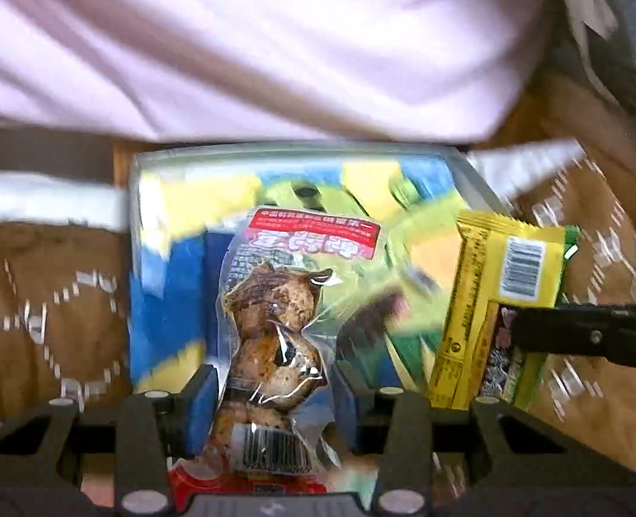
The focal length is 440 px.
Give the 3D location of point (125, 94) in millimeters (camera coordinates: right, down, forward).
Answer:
(-154, -135, 315)

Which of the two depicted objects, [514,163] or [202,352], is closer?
[202,352]

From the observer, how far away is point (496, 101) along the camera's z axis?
0.516m

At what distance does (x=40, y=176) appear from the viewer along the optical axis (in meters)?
0.333

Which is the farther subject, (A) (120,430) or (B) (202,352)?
(B) (202,352)

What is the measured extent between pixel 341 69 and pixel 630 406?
0.425 metres

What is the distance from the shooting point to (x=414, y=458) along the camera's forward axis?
0.073 metres

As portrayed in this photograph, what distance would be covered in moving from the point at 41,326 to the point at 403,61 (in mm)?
416

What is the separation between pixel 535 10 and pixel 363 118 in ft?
1.076

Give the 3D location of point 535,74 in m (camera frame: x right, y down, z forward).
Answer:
(0.330, -0.272, 0.553)

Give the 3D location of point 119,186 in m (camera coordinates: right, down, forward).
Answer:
(-0.182, -0.067, 0.371)

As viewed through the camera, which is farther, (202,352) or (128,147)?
(128,147)

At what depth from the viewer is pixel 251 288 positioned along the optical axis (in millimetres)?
168

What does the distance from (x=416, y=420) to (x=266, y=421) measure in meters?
0.060

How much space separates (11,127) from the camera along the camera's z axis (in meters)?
0.279

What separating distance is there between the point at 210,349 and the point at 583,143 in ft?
1.843

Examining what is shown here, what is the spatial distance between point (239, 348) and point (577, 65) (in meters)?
0.626

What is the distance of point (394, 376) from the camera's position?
0.310 meters

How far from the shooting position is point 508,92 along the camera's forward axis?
1.714ft

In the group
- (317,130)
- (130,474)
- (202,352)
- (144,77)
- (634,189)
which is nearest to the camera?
(130,474)

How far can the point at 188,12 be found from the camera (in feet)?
0.923

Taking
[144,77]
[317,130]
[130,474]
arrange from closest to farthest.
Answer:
[130,474] → [144,77] → [317,130]

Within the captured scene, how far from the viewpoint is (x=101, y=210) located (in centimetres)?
34.0
